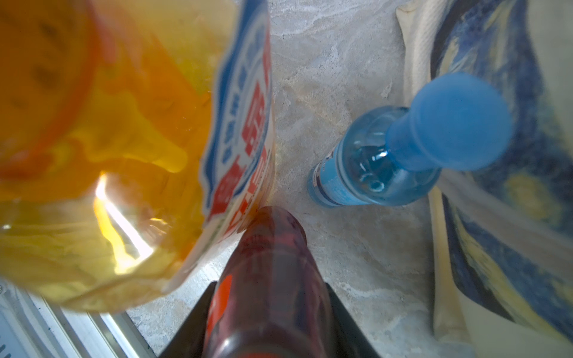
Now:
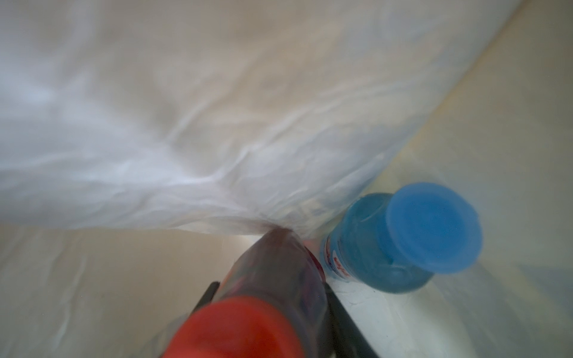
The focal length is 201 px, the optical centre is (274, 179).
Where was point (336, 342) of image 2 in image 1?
on the gripper
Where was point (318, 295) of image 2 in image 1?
on the gripper
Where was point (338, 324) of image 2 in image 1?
on the gripper
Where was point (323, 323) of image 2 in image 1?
on the gripper
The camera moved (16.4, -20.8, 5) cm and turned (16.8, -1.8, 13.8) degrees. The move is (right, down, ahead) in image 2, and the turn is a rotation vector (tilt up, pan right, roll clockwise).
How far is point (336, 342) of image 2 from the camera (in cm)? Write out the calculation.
In image 1: it moves with the camera, so can't triangulate
Depth by eye ≈ 6.3 cm
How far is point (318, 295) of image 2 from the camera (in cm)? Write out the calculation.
In image 1: it moves with the camera, so can't triangulate
Depth by eye ≈ 7.3 cm
